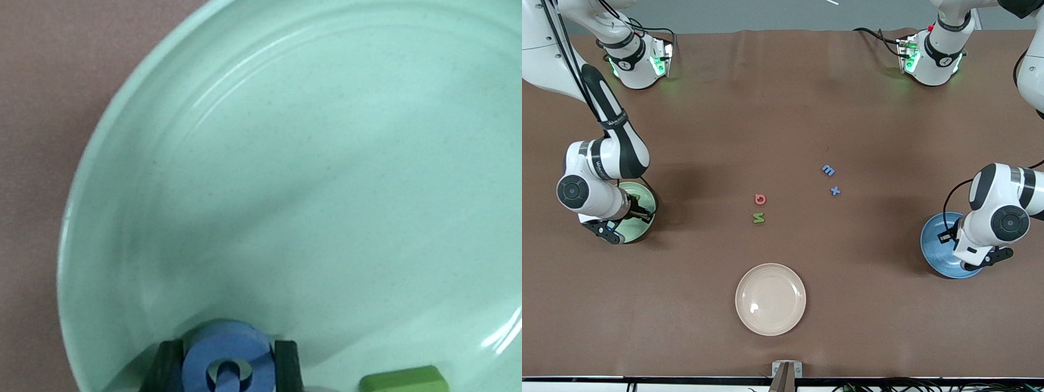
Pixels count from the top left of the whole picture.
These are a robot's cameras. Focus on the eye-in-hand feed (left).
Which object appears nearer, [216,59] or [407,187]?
[216,59]

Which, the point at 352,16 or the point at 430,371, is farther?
the point at 430,371

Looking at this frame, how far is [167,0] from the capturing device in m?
0.136

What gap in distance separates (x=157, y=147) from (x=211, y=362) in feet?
0.224

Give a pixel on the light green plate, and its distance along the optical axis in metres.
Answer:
(376, 170), 0.150 metres

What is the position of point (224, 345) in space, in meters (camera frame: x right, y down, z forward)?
(-0.011, 0.046, 0.145)

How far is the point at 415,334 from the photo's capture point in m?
0.168

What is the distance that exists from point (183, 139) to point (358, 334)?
0.092 meters

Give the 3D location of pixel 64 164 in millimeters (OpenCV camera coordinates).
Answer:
(-62, -10, 146)

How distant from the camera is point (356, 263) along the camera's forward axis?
15.9 centimetres

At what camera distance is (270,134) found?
0.473ft

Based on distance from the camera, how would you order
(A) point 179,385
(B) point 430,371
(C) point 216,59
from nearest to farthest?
(C) point 216,59 < (A) point 179,385 < (B) point 430,371

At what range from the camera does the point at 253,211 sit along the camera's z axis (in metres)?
0.151

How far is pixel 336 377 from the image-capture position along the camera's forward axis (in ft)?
0.557

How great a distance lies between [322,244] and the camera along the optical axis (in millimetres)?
156

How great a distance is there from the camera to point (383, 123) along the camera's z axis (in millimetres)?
146

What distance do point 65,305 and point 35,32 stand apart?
7.9cm

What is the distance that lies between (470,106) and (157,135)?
0.097m
